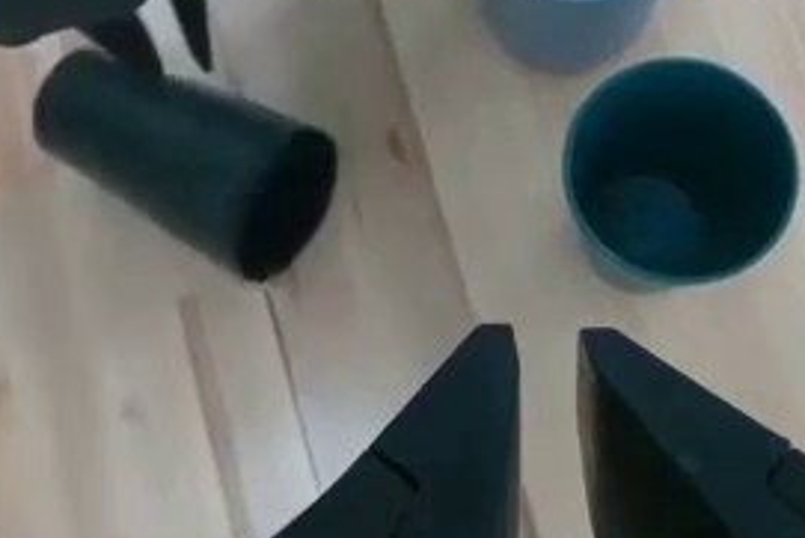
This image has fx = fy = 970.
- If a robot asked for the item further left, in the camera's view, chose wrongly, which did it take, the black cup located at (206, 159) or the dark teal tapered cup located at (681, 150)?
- the dark teal tapered cup
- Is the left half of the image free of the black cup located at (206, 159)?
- no
